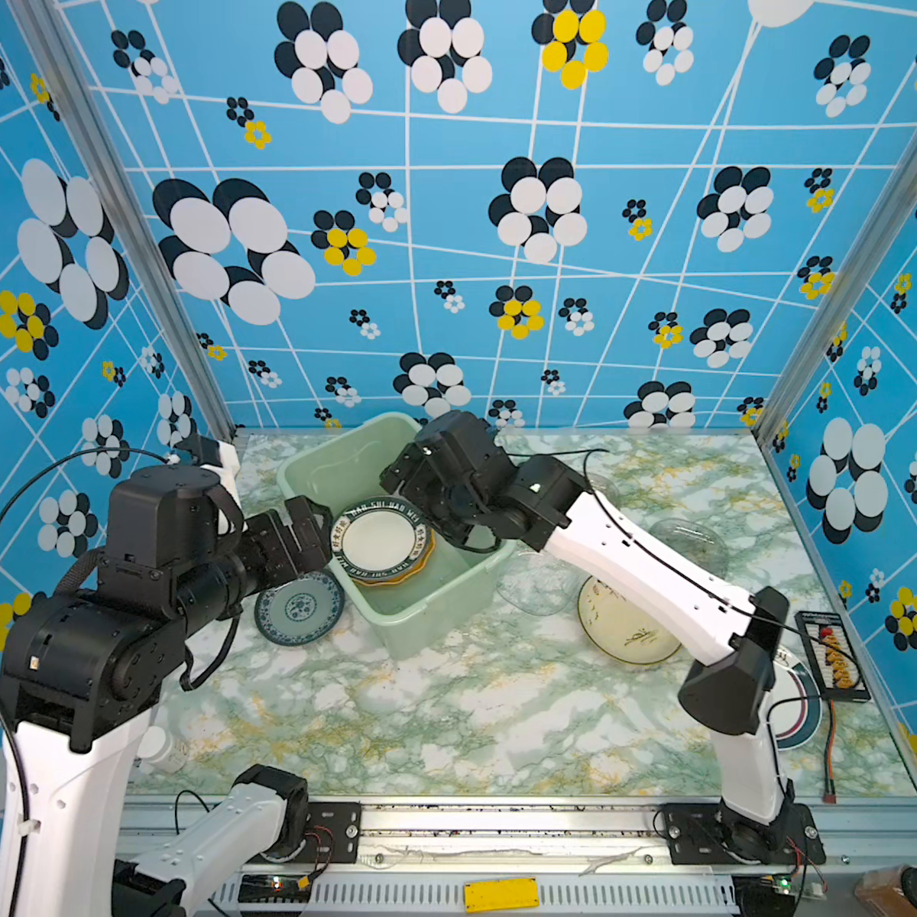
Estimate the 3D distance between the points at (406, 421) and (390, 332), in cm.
21.3
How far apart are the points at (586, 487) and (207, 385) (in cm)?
90.1
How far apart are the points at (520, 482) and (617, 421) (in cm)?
78.8
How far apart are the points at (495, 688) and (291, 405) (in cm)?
73.9
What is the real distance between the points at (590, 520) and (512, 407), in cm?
74.9
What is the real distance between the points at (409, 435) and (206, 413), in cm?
50.7
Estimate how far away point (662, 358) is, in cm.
112.9
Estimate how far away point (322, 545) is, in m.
0.50
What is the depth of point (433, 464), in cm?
57.2
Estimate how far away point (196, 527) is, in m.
0.39
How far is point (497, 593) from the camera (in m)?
0.96
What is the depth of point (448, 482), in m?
0.58
